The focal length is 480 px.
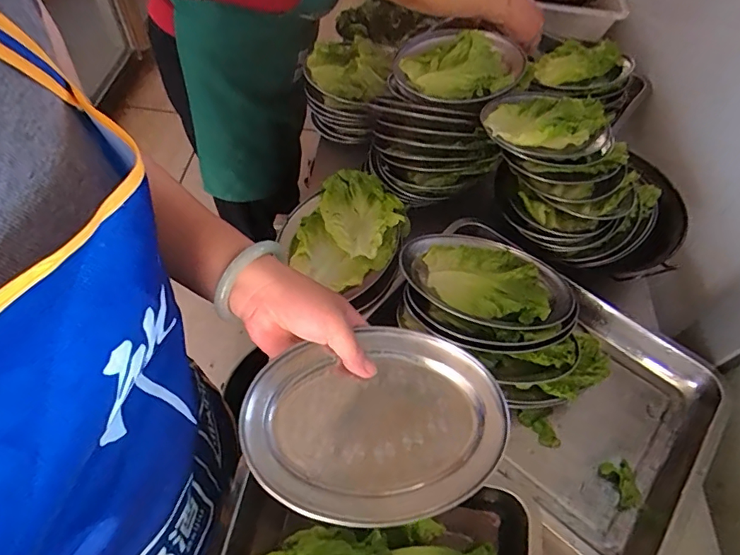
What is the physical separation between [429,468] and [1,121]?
13.82 inches

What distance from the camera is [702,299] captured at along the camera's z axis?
0.66 metres

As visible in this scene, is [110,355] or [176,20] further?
[176,20]

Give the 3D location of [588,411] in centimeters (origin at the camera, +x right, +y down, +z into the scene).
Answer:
(26.0, 15.9, 57.1)

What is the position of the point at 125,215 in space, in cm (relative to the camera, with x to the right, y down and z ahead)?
(-10.5, -2.7, 20.8)

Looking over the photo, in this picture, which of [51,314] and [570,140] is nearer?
[51,314]

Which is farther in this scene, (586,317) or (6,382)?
(586,317)

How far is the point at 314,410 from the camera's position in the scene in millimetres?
391

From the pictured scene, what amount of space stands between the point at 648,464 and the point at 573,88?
584 millimetres

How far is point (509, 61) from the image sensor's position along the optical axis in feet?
2.35

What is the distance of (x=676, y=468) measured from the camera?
20.84 inches

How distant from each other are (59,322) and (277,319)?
0.20m

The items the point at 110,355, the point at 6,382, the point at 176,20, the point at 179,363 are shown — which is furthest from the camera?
the point at 176,20

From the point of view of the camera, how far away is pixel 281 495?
33.8 cm

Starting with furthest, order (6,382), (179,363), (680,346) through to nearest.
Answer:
1. (680,346)
2. (179,363)
3. (6,382)

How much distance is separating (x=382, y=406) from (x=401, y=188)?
1.149 feet

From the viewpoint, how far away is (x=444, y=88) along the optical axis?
0.67 m

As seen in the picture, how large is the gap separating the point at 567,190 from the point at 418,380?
356mm

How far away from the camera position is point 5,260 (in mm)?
187

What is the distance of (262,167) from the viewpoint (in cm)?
107.7

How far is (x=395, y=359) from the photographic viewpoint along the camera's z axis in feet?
1.39

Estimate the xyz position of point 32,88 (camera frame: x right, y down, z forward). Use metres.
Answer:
(-0.149, -0.083, 0.213)

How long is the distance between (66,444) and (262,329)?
18.6 cm
